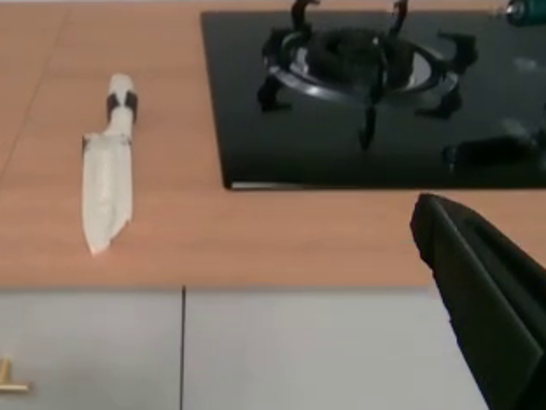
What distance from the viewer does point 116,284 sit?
1.228 ft

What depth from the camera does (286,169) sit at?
495 millimetres

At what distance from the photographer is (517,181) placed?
20.40 inches

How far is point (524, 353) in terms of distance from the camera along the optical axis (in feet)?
0.314

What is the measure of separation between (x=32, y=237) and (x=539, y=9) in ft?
1.666

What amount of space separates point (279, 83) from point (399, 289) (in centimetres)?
29.0

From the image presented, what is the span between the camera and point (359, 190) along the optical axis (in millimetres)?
482

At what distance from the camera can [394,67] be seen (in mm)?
632

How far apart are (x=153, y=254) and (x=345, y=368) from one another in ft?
0.646

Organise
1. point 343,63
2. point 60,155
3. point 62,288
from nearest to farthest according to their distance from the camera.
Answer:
point 62,288 → point 60,155 → point 343,63

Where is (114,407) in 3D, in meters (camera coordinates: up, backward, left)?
(-0.181, -0.491, 0.141)

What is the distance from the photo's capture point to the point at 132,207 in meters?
0.425

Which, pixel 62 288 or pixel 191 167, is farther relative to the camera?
pixel 191 167

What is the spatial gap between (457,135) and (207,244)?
0.281 metres

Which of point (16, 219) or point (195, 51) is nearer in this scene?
point (16, 219)

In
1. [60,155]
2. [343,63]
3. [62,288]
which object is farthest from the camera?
[343,63]

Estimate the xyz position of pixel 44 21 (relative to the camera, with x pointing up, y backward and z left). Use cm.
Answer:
(25.0, -74.0, 30.9)

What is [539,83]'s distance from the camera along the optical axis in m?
0.679

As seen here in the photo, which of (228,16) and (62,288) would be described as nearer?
(62,288)

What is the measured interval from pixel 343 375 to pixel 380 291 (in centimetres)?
11.5

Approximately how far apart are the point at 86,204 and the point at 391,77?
35.4 cm

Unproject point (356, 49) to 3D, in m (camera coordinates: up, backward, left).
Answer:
(0.167, -0.652, -0.085)

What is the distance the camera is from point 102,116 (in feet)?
1.778
